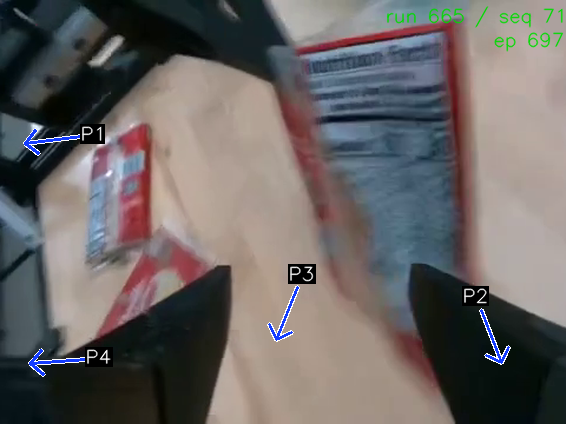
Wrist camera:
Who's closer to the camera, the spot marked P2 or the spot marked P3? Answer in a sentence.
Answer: In the depth comparison of the spot marked P2 and the spot marked P3, the closer one is the spot marked P2.
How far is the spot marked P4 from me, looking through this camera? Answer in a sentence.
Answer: From where the picture was taken, the spot marked P4 is about 3.5 cm away.
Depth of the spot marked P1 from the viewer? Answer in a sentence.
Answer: From the viewpoint of this photo, the spot marked P1 is 57.9 cm away.
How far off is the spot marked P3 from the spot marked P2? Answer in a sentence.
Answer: The distance separating the spot marked P2 and the spot marked P3 is roughly 24.9 cm.
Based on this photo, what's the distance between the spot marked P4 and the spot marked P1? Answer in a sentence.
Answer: As the crow flies, the spot marked P4 to the spot marked P1 is 67.1 cm.
